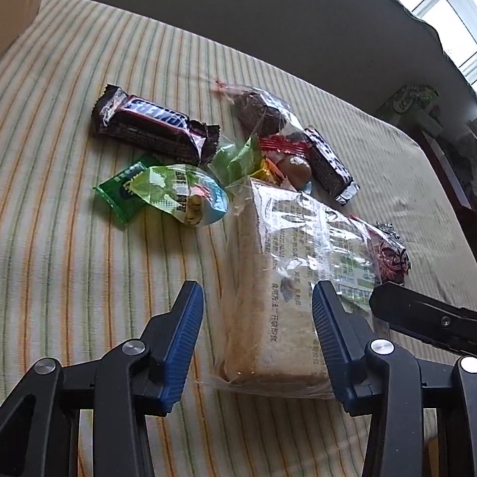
the green-and-blue jelly packet near (x=181, y=191) grasp width	48 mm
camera depth of the bagged bread loaf near (x=287, y=243)	151 mm
the green-and-blue jelly packet near (x=181, y=191) observed depth	153 mm
